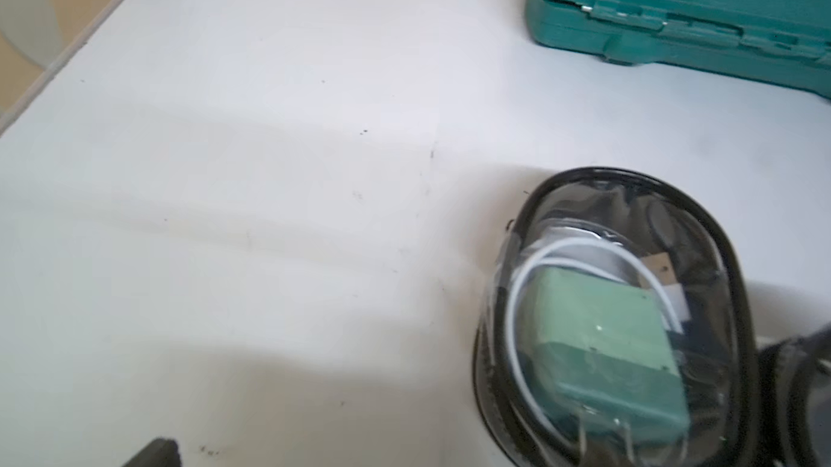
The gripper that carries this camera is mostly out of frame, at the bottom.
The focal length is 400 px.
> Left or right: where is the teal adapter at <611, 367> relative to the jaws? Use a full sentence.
The teal adapter at <611, 367> is positioned to the gripper's right.
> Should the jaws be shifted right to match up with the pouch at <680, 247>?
Yes
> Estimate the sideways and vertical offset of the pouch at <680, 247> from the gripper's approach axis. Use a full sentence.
Aligning the claw with the pouch at <680, 247> in the end effector's frame takes 10.5cm right and 2.0cm up.
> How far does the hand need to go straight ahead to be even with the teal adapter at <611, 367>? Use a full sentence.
In the gripper's forward direction, the gap from the tips to the teal adapter at <611, 367> measures 2.4cm.
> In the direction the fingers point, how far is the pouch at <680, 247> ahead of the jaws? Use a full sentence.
The forward distance from the fingertips along the gripper's axis to the pouch at <680, 247> is 6.1cm.
